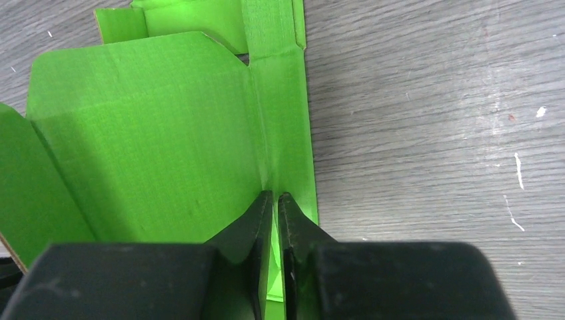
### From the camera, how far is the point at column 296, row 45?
118 millimeters.

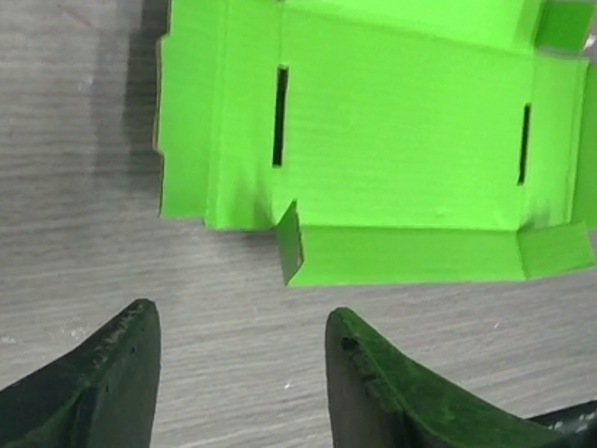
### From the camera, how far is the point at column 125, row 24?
196 millimeters.

